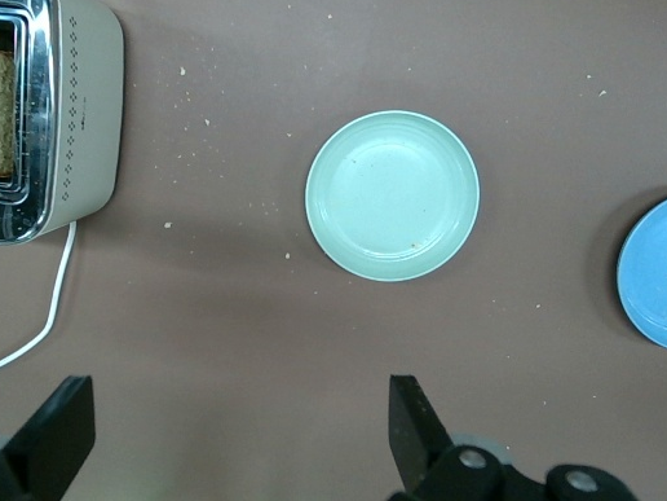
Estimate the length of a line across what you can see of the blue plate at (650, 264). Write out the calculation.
True size: about 15.5 cm
Edges: (650, 210), (650, 339)
Size in the image = 339 - 210 = 129 px
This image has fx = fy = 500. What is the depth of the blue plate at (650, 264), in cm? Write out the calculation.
Depth = focal length * true size / size in the image = 500 * 15.5 / 129 = 60.1 cm
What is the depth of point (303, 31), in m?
0.572
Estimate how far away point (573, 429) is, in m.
0.626
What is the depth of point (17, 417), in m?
0.664
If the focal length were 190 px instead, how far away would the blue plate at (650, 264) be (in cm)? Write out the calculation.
Depth = focal length * true size / size in the image = 190 * 15.5 / 129 = 22.8 cm
